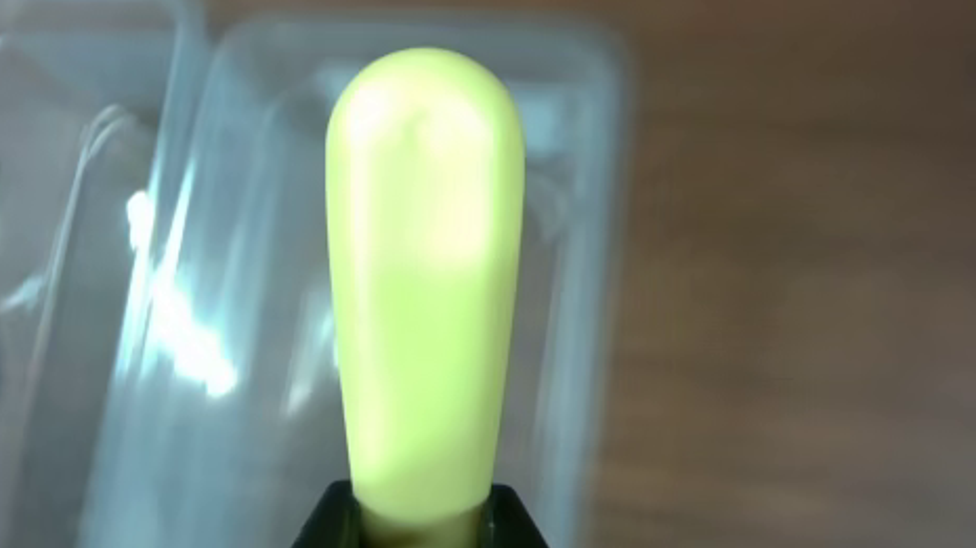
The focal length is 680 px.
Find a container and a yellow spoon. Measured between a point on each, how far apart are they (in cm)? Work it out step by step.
Container: at (158, 458), depth ≈ 30.8 cm
Yellow spoon: at (422, 127), depth ≈ 7.4 cm
Difference across the image ≈ 15.7 cm
Depth difference = 30.8 − 7.4 = 23.4 cm
Straight-line distance = √(difference across the image² + depth difference²) = √(15.7² + 23.4²) = 28.2 cm
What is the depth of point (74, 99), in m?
0.35
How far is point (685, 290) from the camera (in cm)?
27.2
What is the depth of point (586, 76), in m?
0.30
